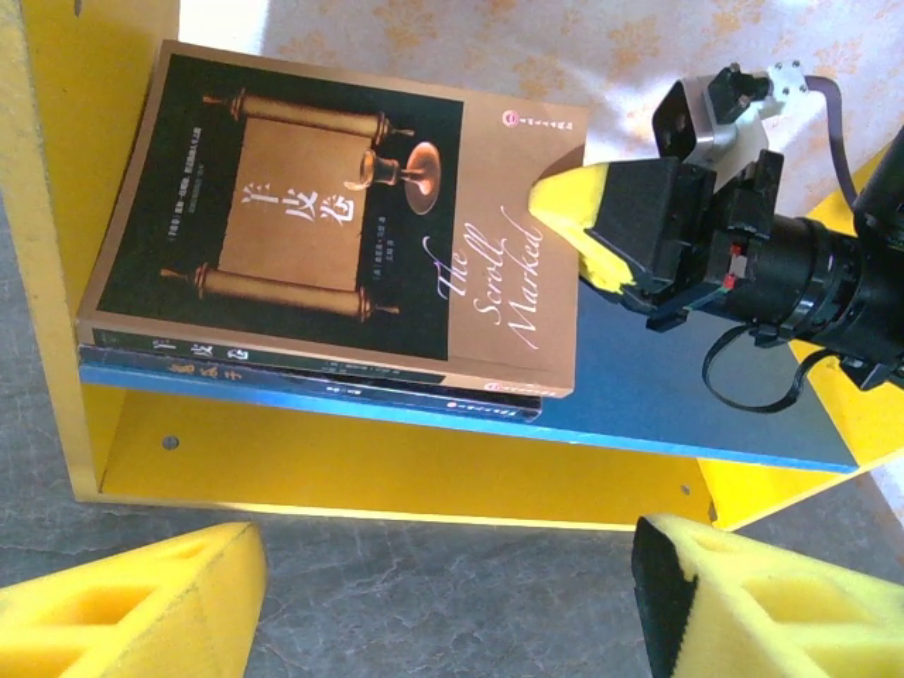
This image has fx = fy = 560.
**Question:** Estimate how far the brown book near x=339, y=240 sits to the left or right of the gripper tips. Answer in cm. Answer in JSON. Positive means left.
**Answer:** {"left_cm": 5.1}

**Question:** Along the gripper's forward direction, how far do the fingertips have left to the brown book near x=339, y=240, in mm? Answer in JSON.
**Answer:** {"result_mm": 171}

